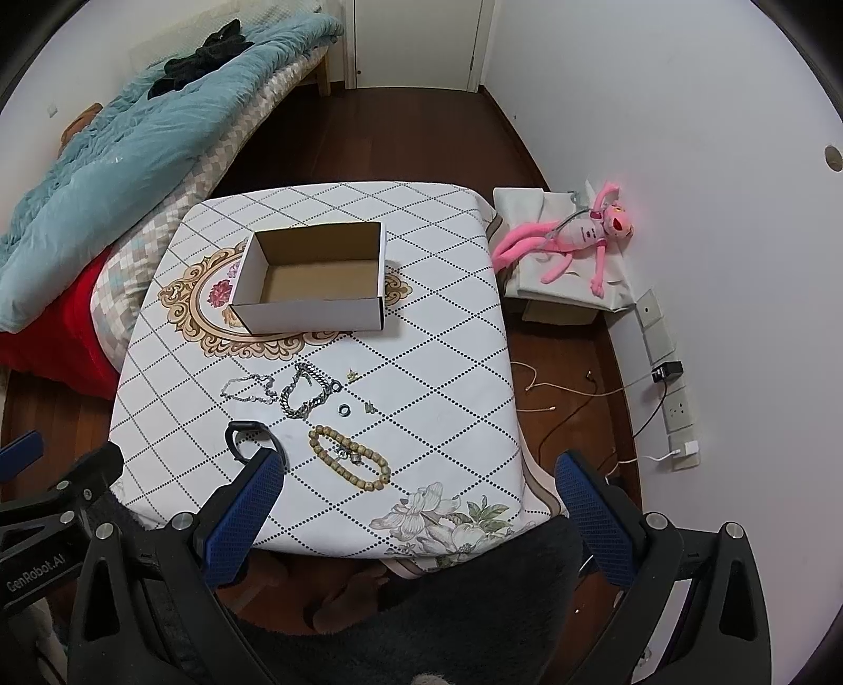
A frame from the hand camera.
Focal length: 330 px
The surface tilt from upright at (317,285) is 89°.
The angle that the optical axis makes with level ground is 63°.
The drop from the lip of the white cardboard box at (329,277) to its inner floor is 2.6 inches.
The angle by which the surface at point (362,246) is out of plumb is 4°.
